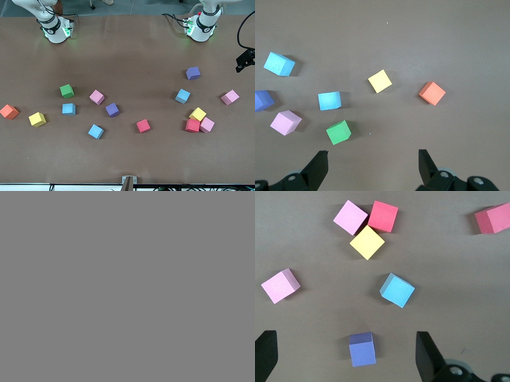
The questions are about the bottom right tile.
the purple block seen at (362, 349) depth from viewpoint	592 millimetres
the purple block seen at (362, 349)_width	64 millimetres
